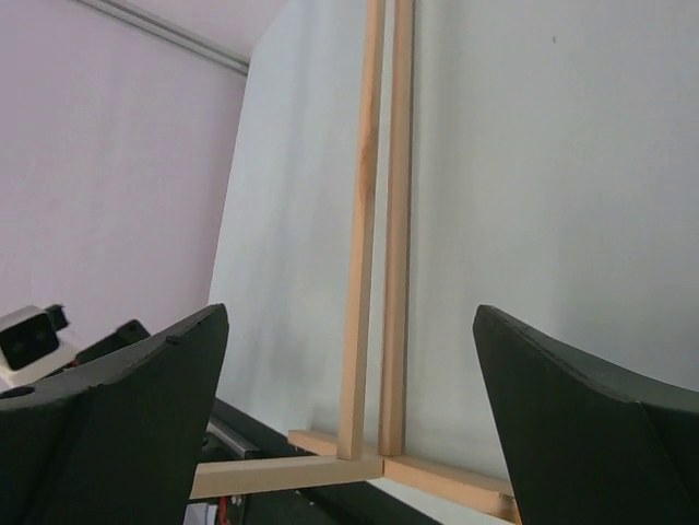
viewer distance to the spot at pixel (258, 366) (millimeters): 555
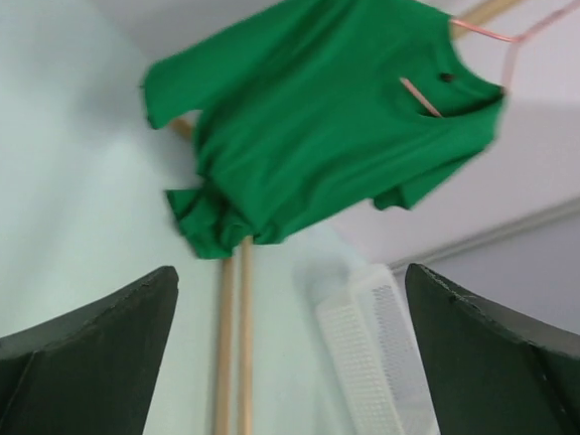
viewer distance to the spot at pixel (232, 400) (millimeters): 486
